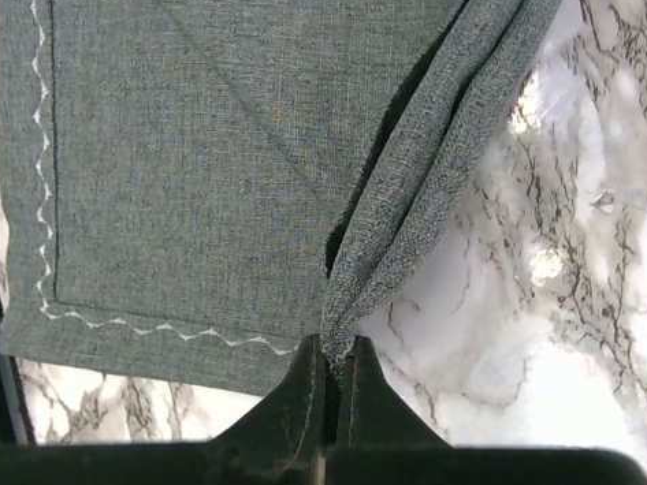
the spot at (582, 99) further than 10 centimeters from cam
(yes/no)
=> yes
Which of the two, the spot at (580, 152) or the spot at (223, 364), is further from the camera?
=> the spot at (223, 364)
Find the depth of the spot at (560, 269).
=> 19.5 centimeters
